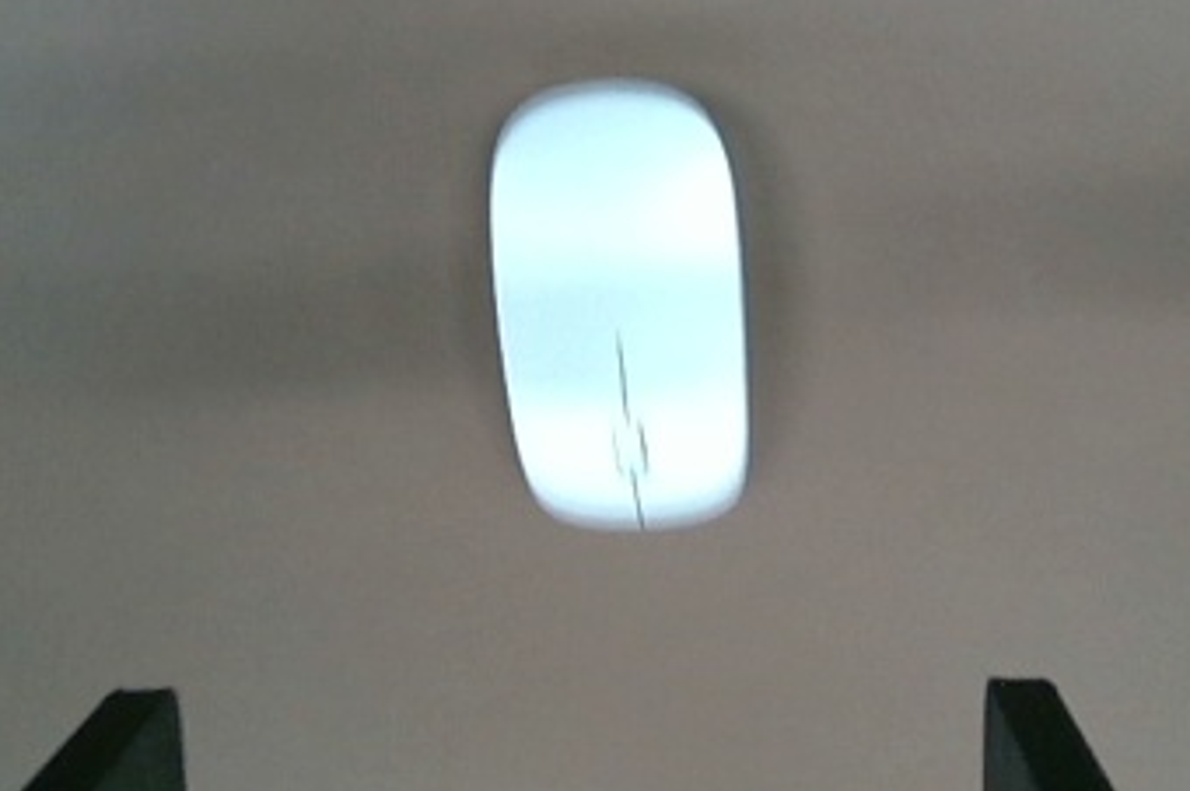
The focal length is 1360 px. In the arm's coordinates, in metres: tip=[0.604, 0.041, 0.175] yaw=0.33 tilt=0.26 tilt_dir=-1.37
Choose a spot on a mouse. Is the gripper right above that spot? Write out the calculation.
Mouse: at (621, 306)
Spot straight below the gripper: (651, 228)
Gap right in the image ≈ -0.009 m
Gap up in the image ≈ -0.019 m
Image right, in the arm's axes = (cos(yaw), sin(yaw)) = (cos(0.33), sin(0.33)) = (0.946, 0.324)
Image up, in the arm's axes = (-sin(yaw), cos(yaw)) = (-0.324, 0.946)
Move = gap right * image right + gap up * image up = -0.009 * (0.946, 0.324) + (-0.019) * (-0.324, 0.946) = (-0.002, -0.021) m
Target = tip + move = (0.604, 0.041) + (-0.002, -0.021) = (0.602, 0.020) m
Distance to move = sqrt((-0.002)^2 + (-0.021)^2) = 0.021 m
Lined up (within 0.02 m)? 0.021 >= 0.02, so no
